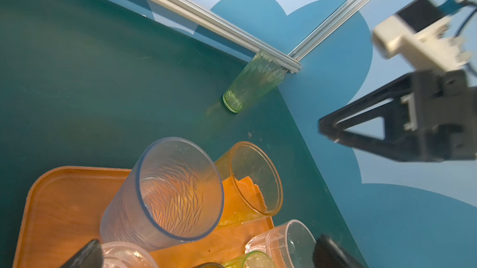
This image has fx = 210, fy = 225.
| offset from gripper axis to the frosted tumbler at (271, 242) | 98 mm to the right / 198 mm down |
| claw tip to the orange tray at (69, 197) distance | 210 mm |
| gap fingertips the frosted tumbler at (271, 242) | 265 mm |
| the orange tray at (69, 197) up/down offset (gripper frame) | 83 mm down |
